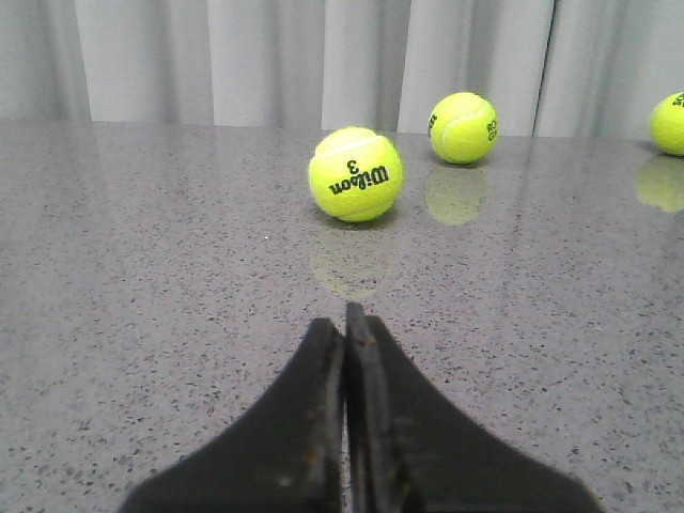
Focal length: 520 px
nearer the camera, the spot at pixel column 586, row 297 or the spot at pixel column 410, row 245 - The spot at pixel column 586, row 297.
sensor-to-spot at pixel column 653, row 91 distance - 61.2 centimetres.
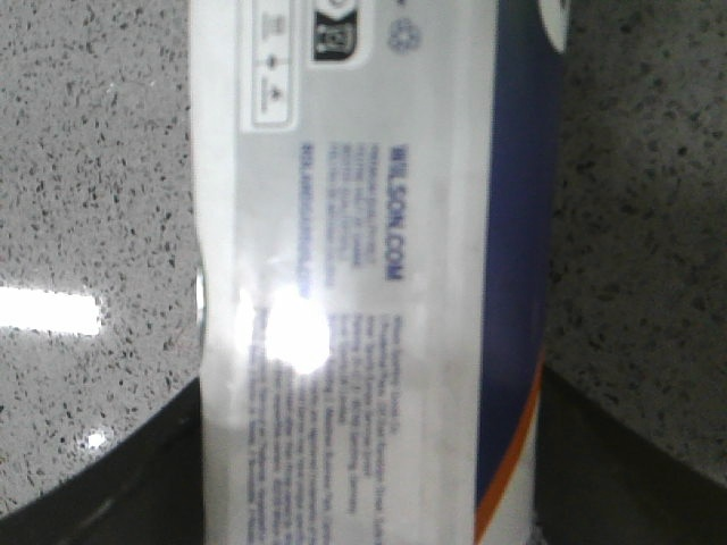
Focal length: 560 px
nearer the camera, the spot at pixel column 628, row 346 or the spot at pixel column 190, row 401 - The spot at pixel column 190, row 401.
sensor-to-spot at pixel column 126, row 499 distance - 6.9 centimetres.
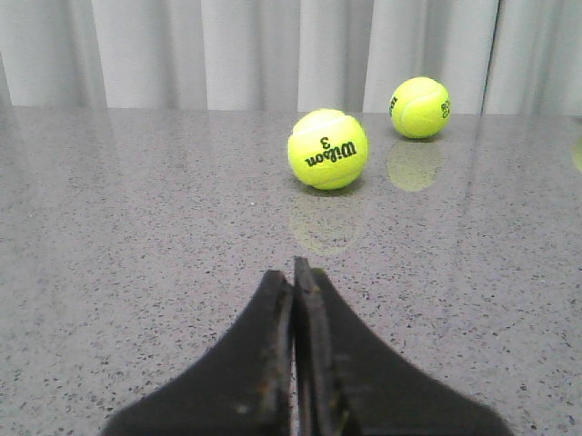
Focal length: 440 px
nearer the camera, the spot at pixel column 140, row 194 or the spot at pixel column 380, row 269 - The spot at pixel column 380, row 269.
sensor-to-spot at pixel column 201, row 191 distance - 38.0 centimetres.
